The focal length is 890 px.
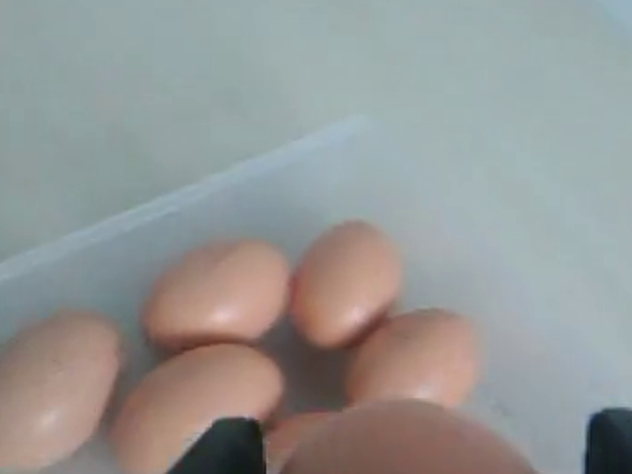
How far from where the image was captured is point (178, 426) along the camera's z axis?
0.293 metres

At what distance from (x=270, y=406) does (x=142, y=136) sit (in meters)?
0.170

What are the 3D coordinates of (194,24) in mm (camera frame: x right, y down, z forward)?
(-61, -109, 466)

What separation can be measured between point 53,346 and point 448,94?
24.3cm

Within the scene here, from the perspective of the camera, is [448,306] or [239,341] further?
[448,306]

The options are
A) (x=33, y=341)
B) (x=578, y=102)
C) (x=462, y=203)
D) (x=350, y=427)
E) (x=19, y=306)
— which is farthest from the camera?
(x=578, y=102)

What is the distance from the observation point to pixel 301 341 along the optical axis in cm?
36.1

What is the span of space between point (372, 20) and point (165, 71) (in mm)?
116

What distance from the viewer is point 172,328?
32.2cm

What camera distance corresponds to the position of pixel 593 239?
0.414m

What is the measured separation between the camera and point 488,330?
376 millimetres

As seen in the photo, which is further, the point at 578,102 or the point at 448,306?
the point at 578,102

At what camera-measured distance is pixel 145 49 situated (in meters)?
0.453

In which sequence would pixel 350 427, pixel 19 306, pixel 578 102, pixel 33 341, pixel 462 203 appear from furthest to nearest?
pixel 578 102
pixel 462 203
pixel 19 306
pixel 33 341
pixel 350 427

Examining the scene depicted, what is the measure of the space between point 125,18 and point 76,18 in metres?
0.023

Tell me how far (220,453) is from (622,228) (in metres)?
0.353

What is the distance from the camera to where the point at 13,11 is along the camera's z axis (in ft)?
1.500

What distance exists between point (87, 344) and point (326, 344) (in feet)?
0.279

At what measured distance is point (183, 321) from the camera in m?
0.320

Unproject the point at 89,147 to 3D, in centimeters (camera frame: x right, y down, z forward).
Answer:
(-10.0, -4.0, 41.4)

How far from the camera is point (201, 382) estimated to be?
30.0 cm

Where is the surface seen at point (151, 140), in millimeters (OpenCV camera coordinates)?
(-75, -44, 421)
